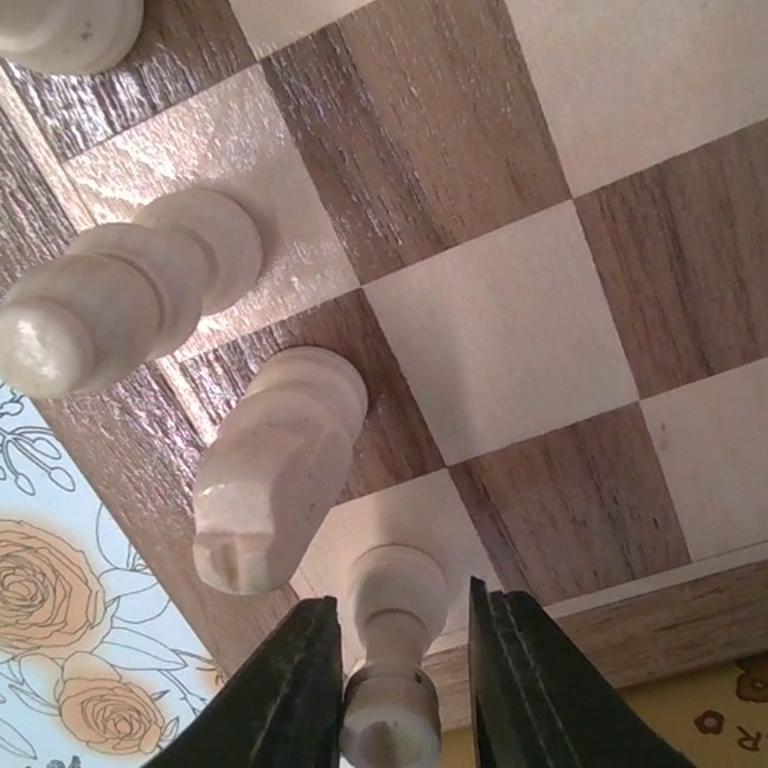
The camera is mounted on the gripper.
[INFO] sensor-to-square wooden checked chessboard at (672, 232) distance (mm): 89
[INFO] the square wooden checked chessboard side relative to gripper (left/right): right
